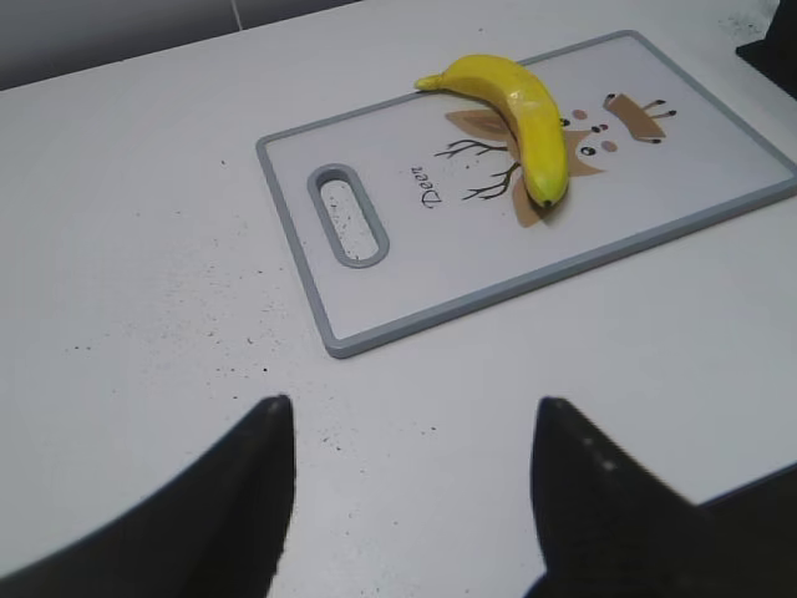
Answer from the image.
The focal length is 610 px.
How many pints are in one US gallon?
There are 8 pints in one US gallon.
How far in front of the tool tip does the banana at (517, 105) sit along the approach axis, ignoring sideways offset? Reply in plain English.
Ignoring sideways offset, the banana at (517, 105) is ahead of the fingertips along the approach axis by 37.0 cm.
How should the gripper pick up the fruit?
Grip gently around its middle.
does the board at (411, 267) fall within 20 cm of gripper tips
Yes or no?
No
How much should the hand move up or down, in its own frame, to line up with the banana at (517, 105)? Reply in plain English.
For the arm to point straight at the banana at (517, 105), its up/down shift in the gripper's own frame is 3.6 cm up.
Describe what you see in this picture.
A yellow banana lies on a white cutting board with a gray rim and a deer drawing, on a white speckled surface, with two dark gripper fingers in the foreground.
